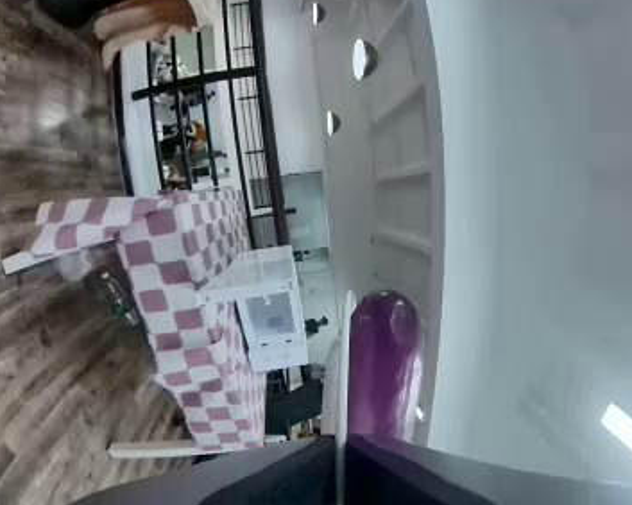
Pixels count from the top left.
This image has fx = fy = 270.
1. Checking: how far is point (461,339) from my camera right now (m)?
2.10 metres
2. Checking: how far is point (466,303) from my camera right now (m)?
2.04 metres
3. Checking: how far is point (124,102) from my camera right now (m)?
1.42 metres
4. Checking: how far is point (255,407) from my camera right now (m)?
0.95 metres
